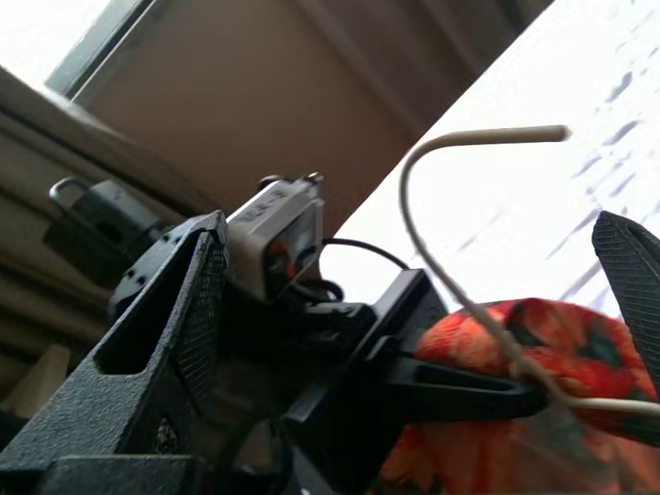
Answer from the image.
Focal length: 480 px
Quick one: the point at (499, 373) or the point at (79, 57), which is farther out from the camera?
point at (79, 57)
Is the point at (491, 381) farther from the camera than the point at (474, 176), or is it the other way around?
point at (474, 176)
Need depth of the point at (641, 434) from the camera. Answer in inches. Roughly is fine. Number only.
6
